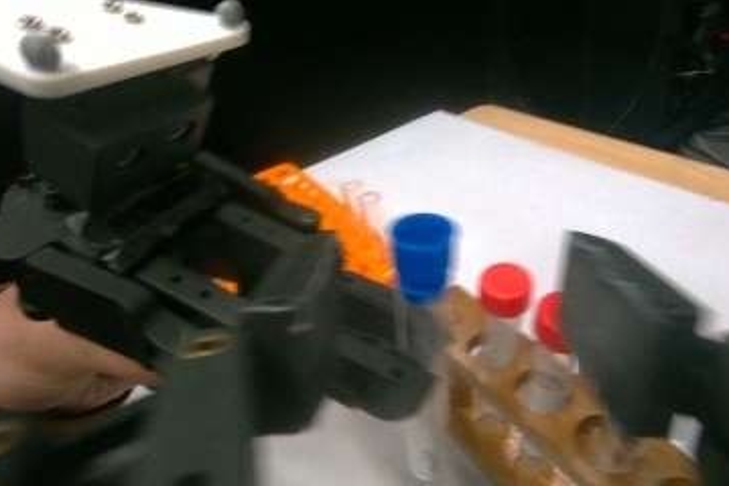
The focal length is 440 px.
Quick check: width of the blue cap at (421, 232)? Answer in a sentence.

The true width of the blue cap at (421, 232) is 1.3 cm.

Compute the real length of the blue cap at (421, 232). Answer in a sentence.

Physically, the blue cap at (421, 232) is about 2.3 cm in length.

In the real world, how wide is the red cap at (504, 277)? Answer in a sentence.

Edge to edge, the red cap at (504, 277) spans 1.9 cm.

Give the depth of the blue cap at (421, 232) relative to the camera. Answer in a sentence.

Along the camera's viewing axis, the blue cap at (421, 232) is 11.1 cm out.

